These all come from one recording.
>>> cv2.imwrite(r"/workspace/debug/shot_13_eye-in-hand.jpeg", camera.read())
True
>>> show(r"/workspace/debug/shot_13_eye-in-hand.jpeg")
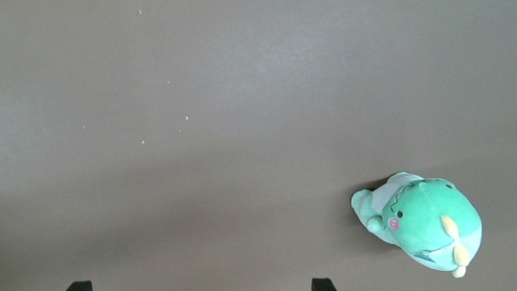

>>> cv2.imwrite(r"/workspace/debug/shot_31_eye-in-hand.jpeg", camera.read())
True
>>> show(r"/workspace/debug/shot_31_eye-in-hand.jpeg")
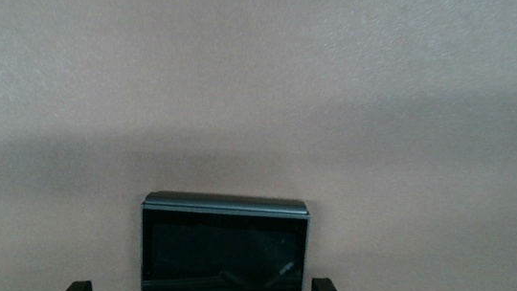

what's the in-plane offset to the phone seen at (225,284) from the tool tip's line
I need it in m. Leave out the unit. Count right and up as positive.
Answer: +0.010, +0.002
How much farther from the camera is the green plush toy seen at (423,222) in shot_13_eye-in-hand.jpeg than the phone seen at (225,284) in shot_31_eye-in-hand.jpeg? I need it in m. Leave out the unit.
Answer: 0.263
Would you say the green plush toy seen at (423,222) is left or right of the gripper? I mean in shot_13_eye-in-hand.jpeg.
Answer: right
